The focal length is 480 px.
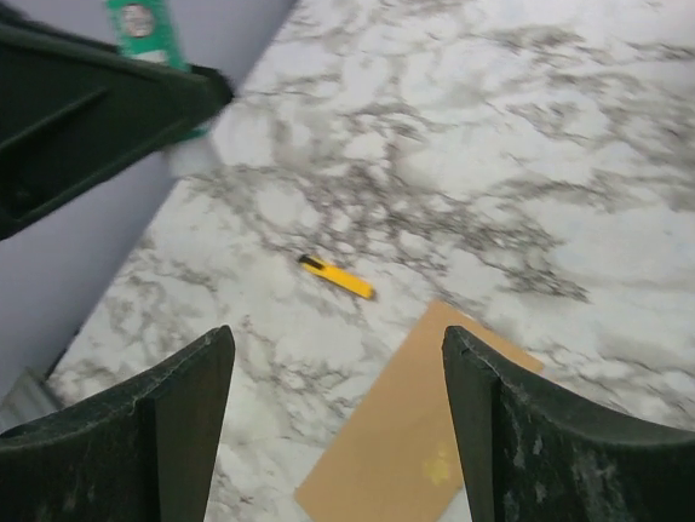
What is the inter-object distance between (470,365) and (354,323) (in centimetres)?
35.7

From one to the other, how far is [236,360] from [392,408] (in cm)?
18.9

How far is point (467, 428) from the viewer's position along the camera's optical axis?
11.4 cm

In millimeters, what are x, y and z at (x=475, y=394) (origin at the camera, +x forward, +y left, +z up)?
(106, -29, -30)

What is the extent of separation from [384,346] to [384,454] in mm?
95

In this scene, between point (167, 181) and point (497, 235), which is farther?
point (167, 181)

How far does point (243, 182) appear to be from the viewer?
24.55 inches

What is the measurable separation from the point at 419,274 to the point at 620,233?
175mm

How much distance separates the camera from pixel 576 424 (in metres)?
0.071

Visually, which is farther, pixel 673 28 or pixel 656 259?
pixel 673 28

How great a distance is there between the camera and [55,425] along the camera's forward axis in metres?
0.076

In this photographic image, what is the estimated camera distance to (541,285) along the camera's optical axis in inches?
15.69

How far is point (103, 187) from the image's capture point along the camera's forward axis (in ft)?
2.157

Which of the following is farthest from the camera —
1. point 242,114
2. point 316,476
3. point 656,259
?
point 242,114

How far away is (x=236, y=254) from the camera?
0.575m

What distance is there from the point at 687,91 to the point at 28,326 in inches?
31.91

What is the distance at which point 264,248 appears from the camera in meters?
0.559

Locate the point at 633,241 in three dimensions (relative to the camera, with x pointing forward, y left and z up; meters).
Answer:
(0.380, -0.233, 0.016)

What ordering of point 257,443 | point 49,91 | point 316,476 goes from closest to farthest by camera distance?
point 49,91 → point 316,476 → point 257,443

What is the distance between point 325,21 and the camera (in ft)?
2.259

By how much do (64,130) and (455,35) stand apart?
1.667 feet

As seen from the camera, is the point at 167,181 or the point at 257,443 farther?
the point at 167,181

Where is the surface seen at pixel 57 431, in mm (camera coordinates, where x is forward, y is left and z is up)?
(72, 44, -26)
